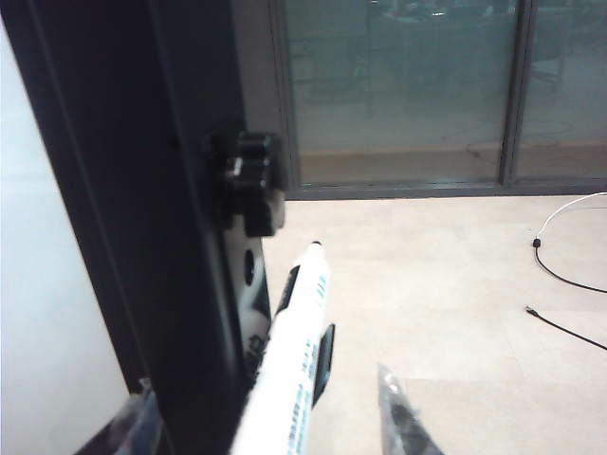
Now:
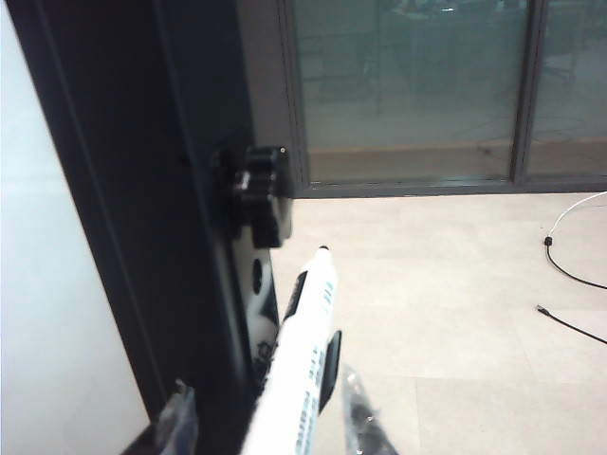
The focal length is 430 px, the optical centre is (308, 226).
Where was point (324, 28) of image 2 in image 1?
[315, 31]
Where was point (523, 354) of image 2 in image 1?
[512, 355]
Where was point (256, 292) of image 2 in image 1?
[248, 284]
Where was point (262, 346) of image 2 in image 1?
[254, 340]
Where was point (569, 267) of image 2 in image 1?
[557, 269]
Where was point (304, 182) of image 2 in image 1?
[295, 184]
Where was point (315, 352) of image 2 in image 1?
[308, 345]
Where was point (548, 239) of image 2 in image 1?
[537, 241]
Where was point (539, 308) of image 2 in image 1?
[527, 309]
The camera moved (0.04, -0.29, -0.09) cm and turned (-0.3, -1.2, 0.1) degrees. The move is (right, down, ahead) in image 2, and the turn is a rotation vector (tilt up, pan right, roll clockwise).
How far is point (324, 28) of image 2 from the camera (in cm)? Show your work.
Same point in image 1: (315, 31)
Lens distortion: small
Corrected for the turn = (315, 31) rotated by (0.3, 1.2, -0.1) degrees = (324, 28)
Shift in x = 324 − 324 = 0 px, too small to triangulate
Estimated depth ≈ 184.4 cm
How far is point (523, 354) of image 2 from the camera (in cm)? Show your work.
Same point in image 1: (512, 355)
Lens distortion: small
Corrected for the turn = (512, 355) rotated by (0.3, 1.2, -0.1) degrees = (523, 353)
Shift in y = 353 − 354 = -1 px, too small to triangulate
Estimated depth ≈ 123.0 cm
